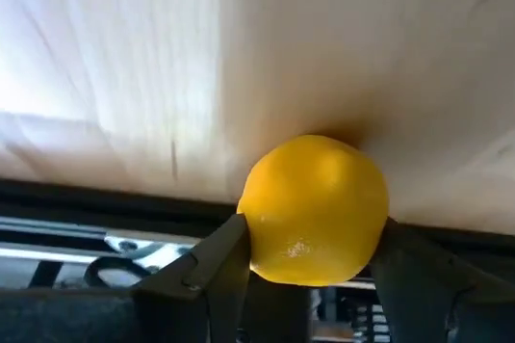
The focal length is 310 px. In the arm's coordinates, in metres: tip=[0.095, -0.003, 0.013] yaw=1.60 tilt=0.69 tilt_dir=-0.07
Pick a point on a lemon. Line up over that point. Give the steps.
Lemon: pixel (313, 208)
Spot straight below the gripper: (316, 157)
Error right in the image ≈ -0.001 m
Error up in the image ≈ 0.023 m, after correcting for the viewing angle (in raw pixels, the point is below the landing spot)
Image right, in the arm's axes = (cos(yaw), sin(yaw)) = (cos(1.60), sin(1.60)) = (-0.029, 1.000)
Image up, in the arm's axes = (-sin(yaw), cos(yaw)) = (-1.000, -0.029)
Move = error right · image right + error up · image up = -0.001 · (-0.029, 1.000) + 0.023 · (-1.000, -0.029) = (-0.023, -0.002) m
Goal = tip + move = (0.095, -0.003) + (-0.023, -0.002) = (0.072, -0.005) m
Distance to move = √((-0.023)² + (-0.002)²) = 0.023 m
Lined up already (within 0.02 m)? 0.023 ≥ 0.02, so no
